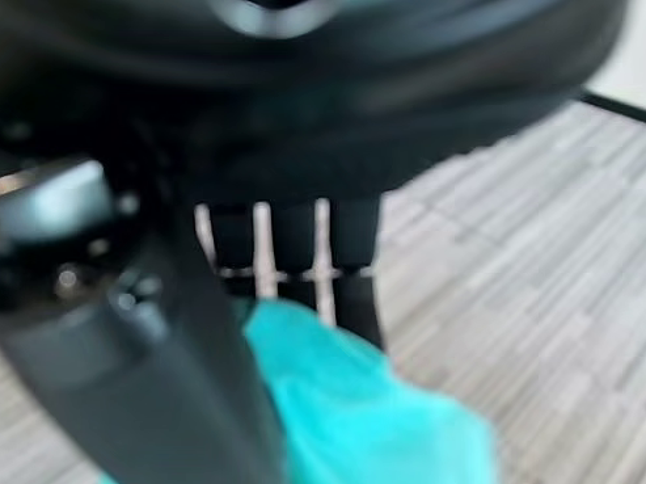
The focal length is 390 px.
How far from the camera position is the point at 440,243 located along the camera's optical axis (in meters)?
0.91

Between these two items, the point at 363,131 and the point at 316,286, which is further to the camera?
the point at 316,286

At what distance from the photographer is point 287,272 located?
0.15 metres

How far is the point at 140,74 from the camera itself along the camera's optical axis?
46 mm

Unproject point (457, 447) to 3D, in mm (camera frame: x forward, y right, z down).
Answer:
(113, 38, 58)

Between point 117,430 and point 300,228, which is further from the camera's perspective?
point 300,228

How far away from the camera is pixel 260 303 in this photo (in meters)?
0.14

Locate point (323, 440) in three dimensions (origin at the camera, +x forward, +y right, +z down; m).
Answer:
(0.107, 0.000, 0.055)

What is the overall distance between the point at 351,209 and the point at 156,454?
10.2 cm

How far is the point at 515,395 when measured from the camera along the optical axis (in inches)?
27.29

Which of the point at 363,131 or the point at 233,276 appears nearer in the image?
the point at 363,131

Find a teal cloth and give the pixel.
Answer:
[364, 462]

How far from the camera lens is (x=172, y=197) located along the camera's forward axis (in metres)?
0.06

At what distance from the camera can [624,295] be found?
82.1 cm

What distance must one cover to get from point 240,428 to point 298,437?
0.150 feet

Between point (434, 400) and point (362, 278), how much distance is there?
0.05 m

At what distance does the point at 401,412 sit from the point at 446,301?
2.409 feet

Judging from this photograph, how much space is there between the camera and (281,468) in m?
0.08
